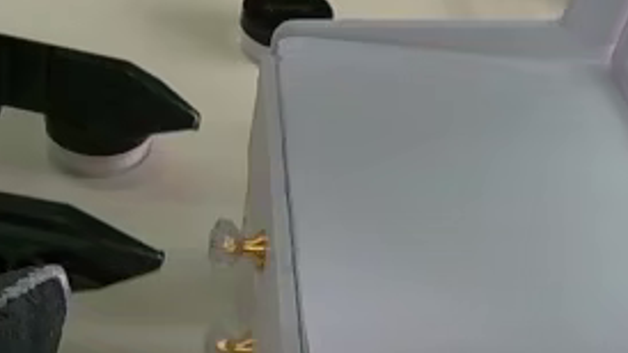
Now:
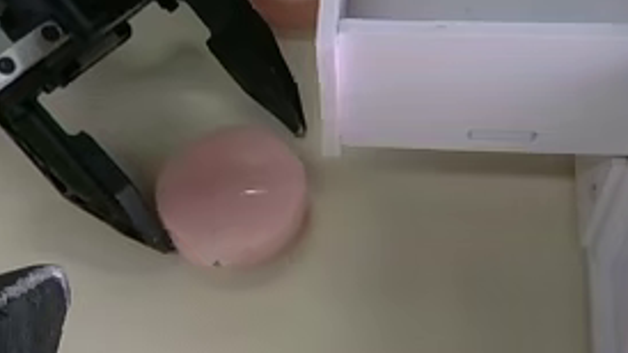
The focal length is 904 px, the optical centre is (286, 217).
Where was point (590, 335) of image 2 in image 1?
out of view
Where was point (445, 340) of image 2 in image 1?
out of view
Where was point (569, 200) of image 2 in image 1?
out of view
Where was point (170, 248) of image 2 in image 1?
out of view
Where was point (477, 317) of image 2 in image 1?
out of view
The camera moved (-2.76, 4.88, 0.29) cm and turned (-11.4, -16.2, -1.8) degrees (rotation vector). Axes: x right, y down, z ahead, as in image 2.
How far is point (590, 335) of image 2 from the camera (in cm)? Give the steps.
In image 1: out of view, so can't triangulate
Estimated depth ~ 29.4 cm
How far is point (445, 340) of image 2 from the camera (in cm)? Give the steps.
In image 1: out of view, so can't triangulate
Estimated depth ~ 29.9 cm
